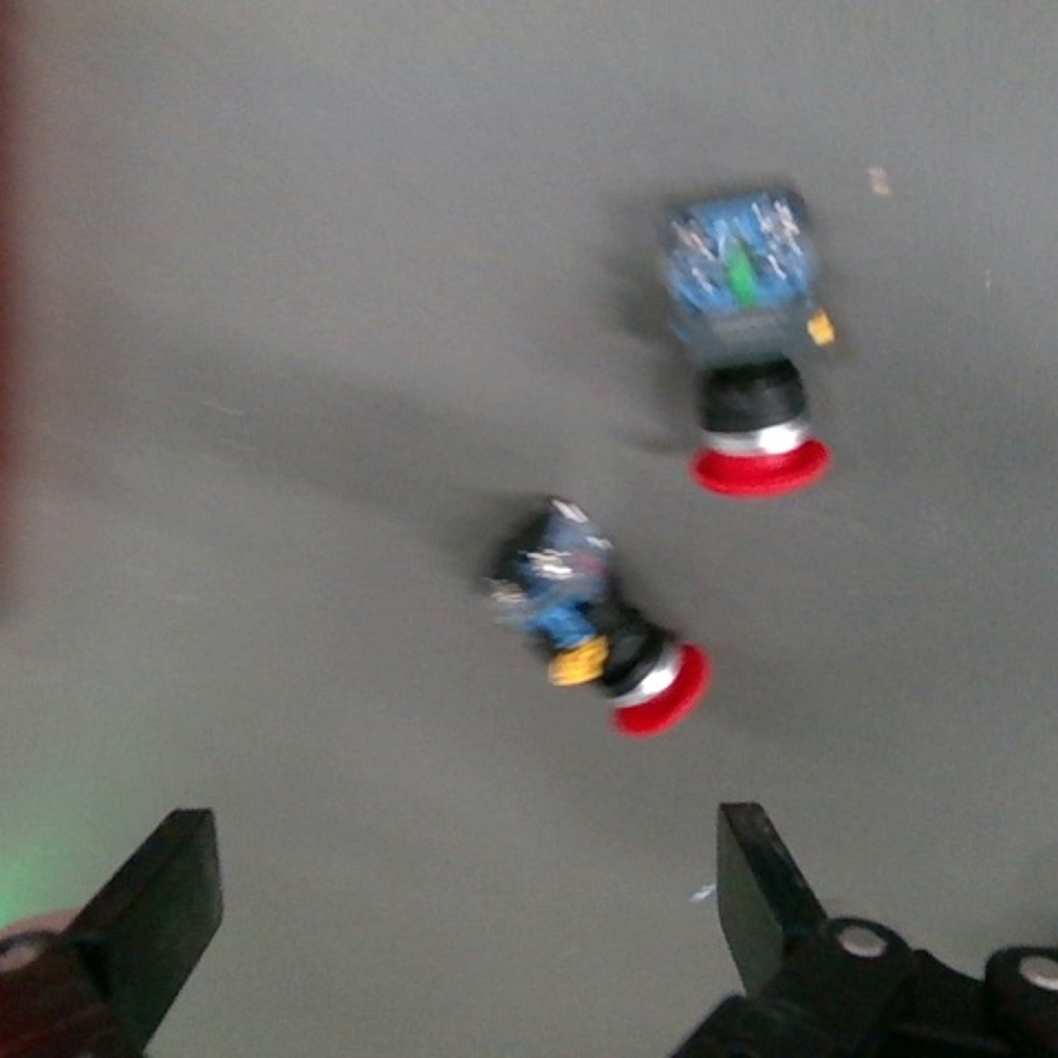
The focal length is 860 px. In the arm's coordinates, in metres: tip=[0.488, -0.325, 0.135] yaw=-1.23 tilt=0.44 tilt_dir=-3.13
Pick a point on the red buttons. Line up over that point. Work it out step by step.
Red buttons: at (596, 618)
Going straight down, the gripper lands at: (545, 555)
Offset right in the picture: about 0.016 m
Offset up in the picture: about -0.018 m
Picture right, in the arm's axes = (cos(yaw), sin(yaw)) = (cos(-1.23), sin(-1.23)) = (0.334, -0.942)
Picture up, in the arm's axes = (-sin(yaw), cos(yaw)) = (0.942, 0.334)
Move = offset right * picture right + offset up * picture up = 0.016 * (0.334, -0.942) + (-0.018) * (0.942, 0.334) = (-0.012, -0.021) m
Target = tip + move = (0.488, -0.325) + (-0.012, -0.021) = (0.476, -0.346) m
Length of the move = sqrt((-0.012)^2 + (-0.021)^2) = 0.024 m
Lined up before the move (within 0.02 m)? 0.024 >= 0.02, so no
